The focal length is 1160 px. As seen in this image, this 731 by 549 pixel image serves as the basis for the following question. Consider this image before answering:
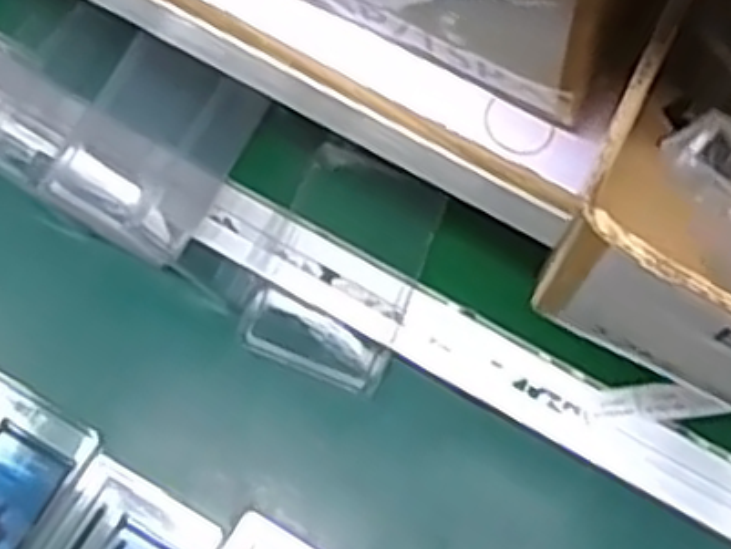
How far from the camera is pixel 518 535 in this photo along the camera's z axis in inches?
26.28

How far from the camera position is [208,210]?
0.69 metres

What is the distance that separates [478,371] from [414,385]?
4.3cm

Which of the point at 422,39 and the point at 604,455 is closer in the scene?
the point at 422,39

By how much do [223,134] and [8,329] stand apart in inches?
6.61

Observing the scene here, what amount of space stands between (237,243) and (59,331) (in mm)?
114

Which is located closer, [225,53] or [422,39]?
[422,39]

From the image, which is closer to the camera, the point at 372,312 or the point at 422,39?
the point at 422,39

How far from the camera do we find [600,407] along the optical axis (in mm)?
691

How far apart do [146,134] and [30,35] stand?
104 mm

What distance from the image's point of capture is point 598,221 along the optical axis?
364mm

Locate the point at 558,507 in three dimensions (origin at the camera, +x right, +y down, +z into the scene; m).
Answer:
(0.110, 0.131, 0.671)

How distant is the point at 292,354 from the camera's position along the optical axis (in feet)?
2.24

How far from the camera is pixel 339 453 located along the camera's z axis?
2.222ft

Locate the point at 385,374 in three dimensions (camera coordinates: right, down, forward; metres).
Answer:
(0.012, 0.057, 0.685)

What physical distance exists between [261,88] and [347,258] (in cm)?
11.6

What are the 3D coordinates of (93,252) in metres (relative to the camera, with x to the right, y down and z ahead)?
(-0.162, -0.014, 0.704)

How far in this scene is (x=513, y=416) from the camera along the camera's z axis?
69.0 centimetres

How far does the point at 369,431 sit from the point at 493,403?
0.07m

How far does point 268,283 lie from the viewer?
27.22 inches

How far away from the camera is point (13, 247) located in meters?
0.70
